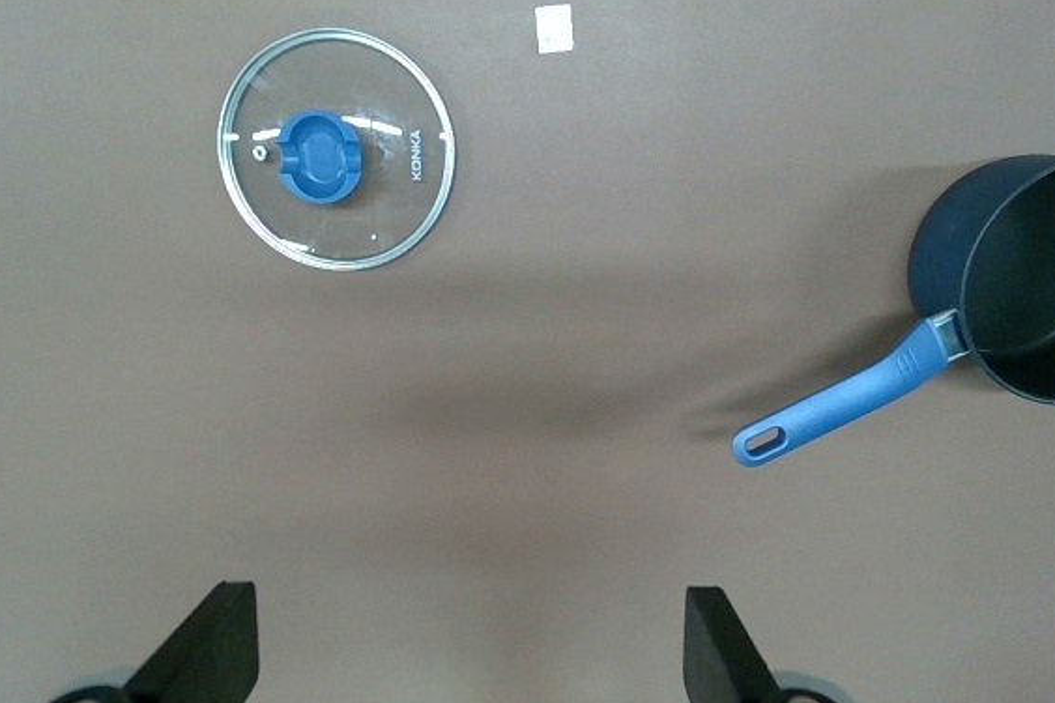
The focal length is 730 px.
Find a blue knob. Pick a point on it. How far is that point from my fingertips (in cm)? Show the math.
Where the fingertips would meet: pixel (474, 599), depth ≈ 16.4 cm
Blue knob: pixel (320, 144), depth ≈ 48.5 cm
Ahead = object depth - fingertip depth = 48.5 - 16.4 = 32.1 cm
Right of the fingertips ≈ -12.3 cm
Down from the fingertips ≈ -18.4 cm
Distance = sqrt(ahead^2 + right^2 + down^2) = sqrt(32.1^2 + (-12.3)^2 + (-18.4)^2) = 39.0 cm
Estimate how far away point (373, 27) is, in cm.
50.9
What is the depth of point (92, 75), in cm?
51.9
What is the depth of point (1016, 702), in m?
0.64
